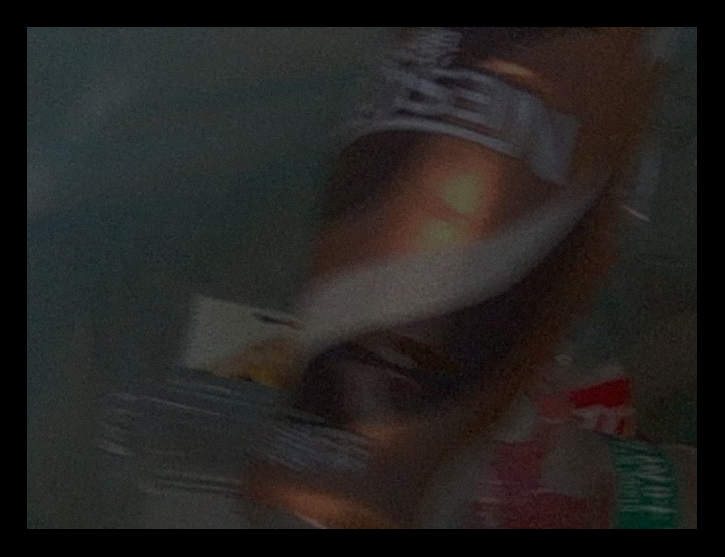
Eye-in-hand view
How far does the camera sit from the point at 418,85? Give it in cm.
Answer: 13.2
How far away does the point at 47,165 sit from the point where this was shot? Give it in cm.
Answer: 16.9
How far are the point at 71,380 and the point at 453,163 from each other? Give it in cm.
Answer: 11.6
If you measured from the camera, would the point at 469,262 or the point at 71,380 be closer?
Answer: point at 469,262
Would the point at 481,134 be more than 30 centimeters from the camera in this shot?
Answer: No
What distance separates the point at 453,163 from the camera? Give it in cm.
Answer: 12.2
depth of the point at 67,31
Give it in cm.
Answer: 15.7
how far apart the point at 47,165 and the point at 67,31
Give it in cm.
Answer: 2.8
